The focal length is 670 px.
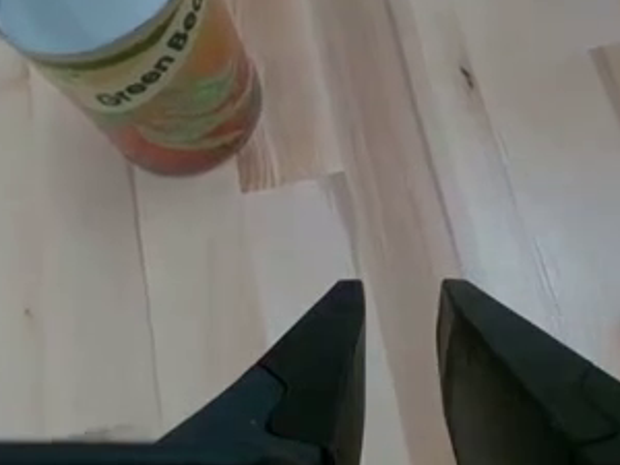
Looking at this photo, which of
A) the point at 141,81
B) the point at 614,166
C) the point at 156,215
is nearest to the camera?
the point at 141,81

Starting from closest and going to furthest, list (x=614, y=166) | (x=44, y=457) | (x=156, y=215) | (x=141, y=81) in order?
(x=44, y=457) < (x=141, y=81) < (x=614, y=166) < (x=156, y=215)

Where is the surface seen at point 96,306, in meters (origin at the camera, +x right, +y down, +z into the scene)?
(-0.084, 0.029, 0.271)

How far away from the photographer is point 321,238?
26.6 cm

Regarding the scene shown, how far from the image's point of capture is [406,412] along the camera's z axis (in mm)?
244

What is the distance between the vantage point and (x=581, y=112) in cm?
26.5

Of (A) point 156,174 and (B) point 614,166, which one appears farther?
(A) point 156,174

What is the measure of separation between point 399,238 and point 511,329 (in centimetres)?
17.7

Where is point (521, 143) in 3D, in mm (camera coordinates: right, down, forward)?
(85, -36, 265)

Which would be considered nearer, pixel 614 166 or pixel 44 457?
pixel 44 457

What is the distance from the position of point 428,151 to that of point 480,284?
0.057 metres

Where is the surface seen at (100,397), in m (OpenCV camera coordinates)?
(-0.079, 0.062, 0.261)

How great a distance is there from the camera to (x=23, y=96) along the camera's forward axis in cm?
30.3

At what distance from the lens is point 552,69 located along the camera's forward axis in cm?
27.1

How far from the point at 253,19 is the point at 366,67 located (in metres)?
0.057

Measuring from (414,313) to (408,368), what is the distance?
0.021m

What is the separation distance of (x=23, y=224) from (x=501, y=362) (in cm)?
25.3

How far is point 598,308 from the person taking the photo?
0.244 meters

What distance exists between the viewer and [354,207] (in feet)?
0.877

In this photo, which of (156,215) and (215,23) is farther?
(156,215)

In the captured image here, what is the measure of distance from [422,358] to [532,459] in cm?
18.5

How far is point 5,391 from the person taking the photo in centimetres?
26.7

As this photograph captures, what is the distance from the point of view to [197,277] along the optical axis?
26.8 centimetres
